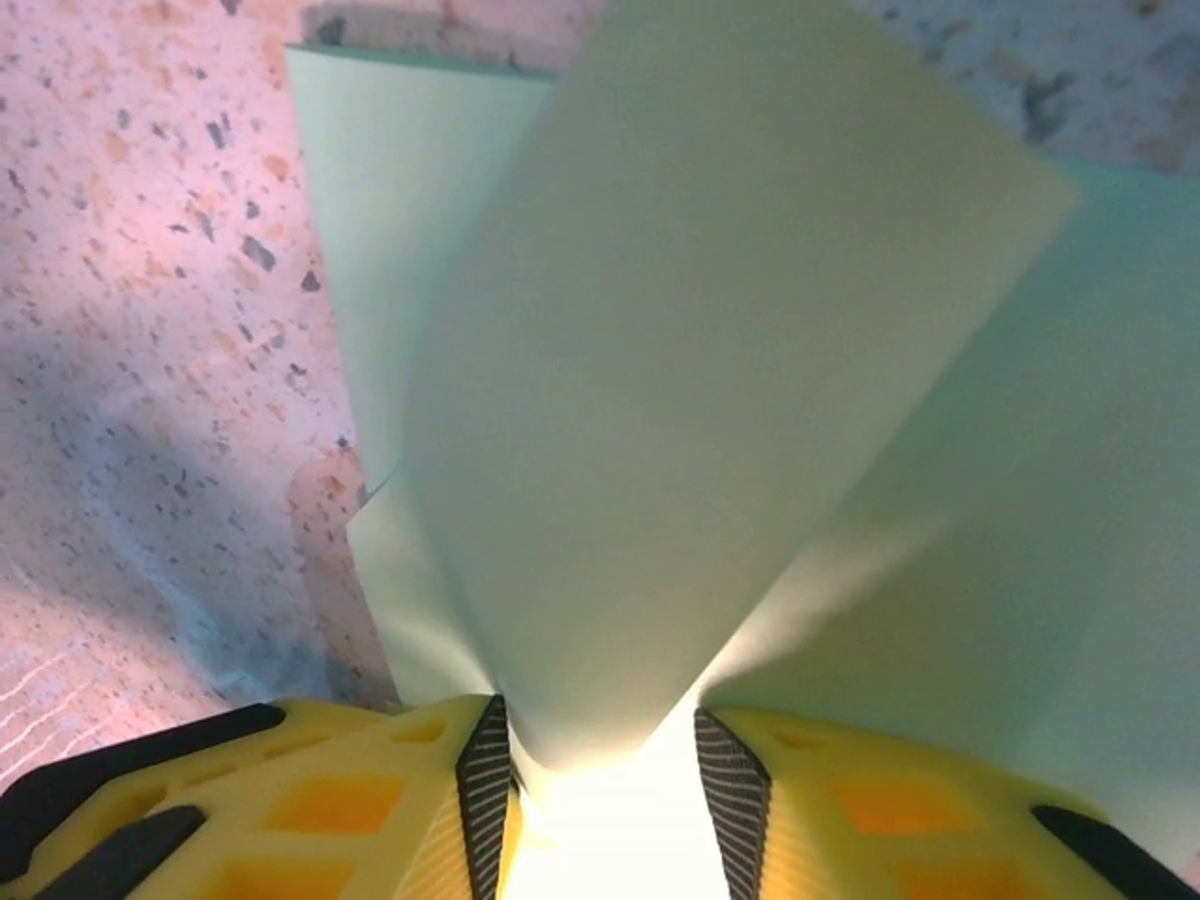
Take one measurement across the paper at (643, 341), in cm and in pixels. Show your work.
Actual size ≈ 4.0 cm
Edge pixels: (486, 217), (840, 497)
Size in the image = √((840 - 486)² + (497 - 217)²) = 451 px
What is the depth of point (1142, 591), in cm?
5.7
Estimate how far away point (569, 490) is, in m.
0.077
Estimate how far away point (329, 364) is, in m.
0.088
